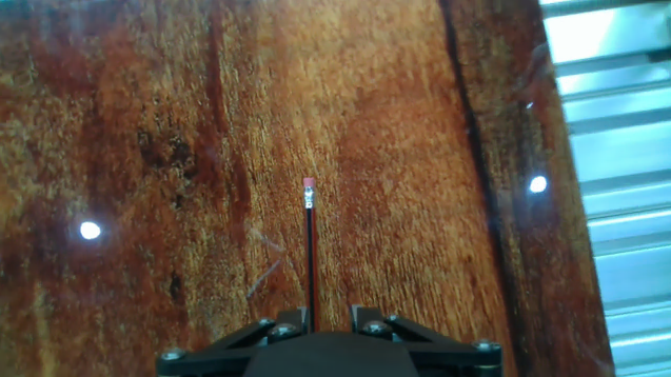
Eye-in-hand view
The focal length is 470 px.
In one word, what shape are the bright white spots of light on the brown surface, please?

Round

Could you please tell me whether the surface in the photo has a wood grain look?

Yes, the surface has a brown wood grain look.

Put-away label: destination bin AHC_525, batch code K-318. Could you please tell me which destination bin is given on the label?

Bin AHC_525

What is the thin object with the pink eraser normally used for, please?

Writing or drawing.

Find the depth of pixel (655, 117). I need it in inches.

12.2 in or so.

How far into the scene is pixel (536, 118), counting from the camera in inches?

Somewhere near 12.3 in.

